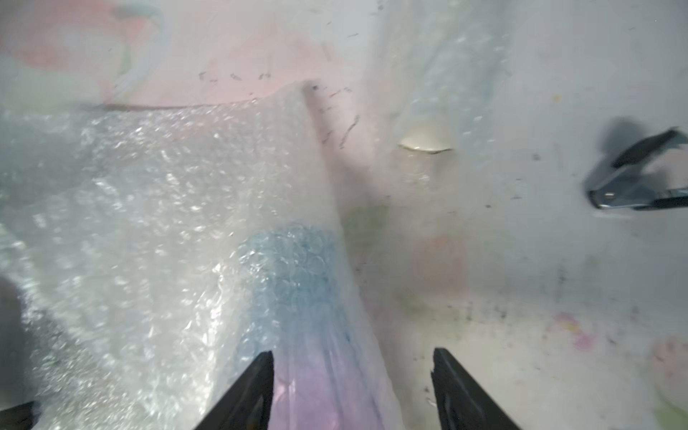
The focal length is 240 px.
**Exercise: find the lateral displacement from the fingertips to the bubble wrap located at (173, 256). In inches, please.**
Left: 5.5 inches

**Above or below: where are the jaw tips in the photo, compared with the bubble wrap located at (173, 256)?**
Below

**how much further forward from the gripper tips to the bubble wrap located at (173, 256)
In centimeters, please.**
~9.6 centimeters

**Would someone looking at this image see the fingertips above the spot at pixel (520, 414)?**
Yes

